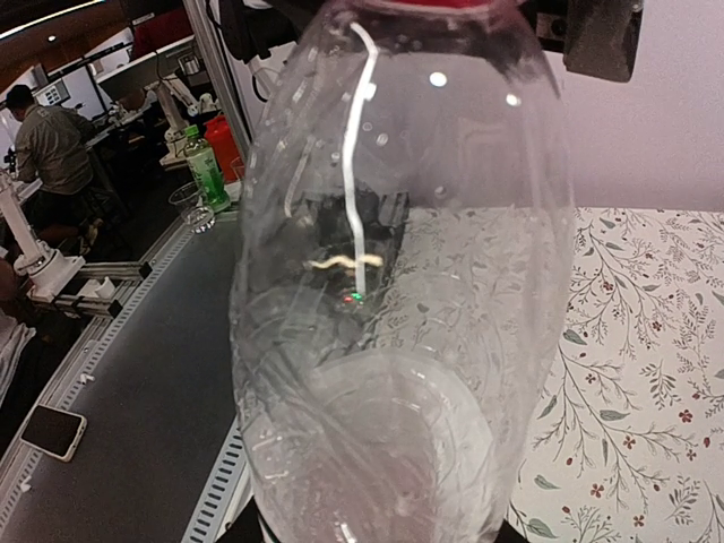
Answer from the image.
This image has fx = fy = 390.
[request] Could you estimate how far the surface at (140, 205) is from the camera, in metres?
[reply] 3.19m
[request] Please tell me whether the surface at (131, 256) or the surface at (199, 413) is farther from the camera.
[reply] the surface at (131, 256)
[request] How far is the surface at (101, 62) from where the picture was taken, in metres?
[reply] 2.76m
